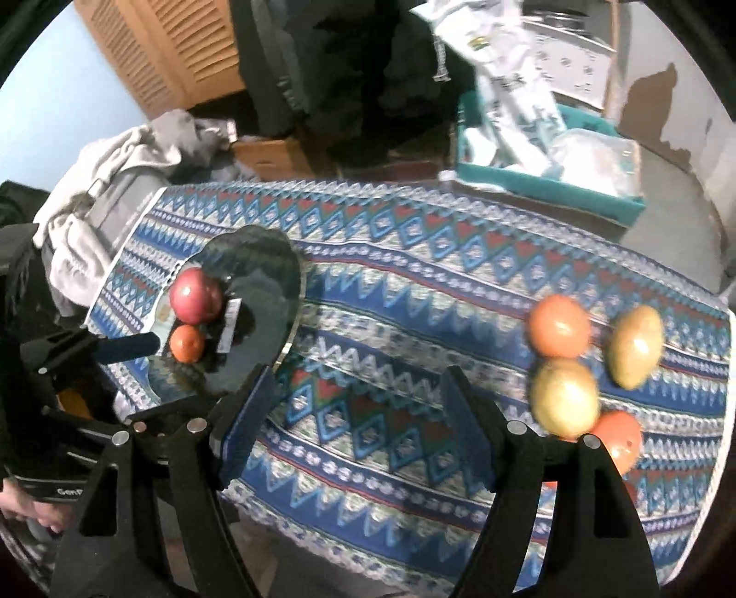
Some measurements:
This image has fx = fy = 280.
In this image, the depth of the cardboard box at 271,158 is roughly 83 centimeters.
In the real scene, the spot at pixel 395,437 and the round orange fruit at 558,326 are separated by 17 centimeters, point to point.
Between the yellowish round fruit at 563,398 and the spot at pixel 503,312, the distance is 11 centimeters.
